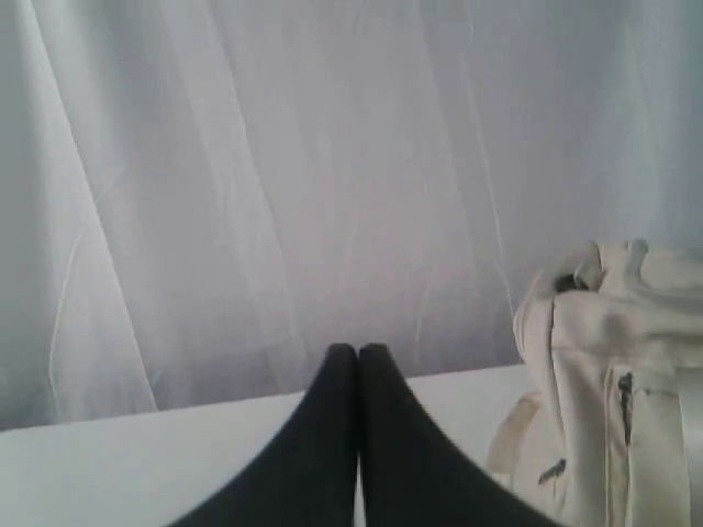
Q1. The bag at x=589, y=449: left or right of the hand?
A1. The answer is right.

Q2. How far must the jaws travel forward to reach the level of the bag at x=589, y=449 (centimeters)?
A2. Approx. 17.1 cm.

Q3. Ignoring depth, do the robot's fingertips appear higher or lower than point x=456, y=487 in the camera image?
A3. The robot's fingertips are higher in the camera image.

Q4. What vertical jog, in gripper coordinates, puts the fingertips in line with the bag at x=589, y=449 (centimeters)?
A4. Go 17.0 cm down.

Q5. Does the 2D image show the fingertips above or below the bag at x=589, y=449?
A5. In the 2D image, the fingertips are above the bag at x=589, y=449.

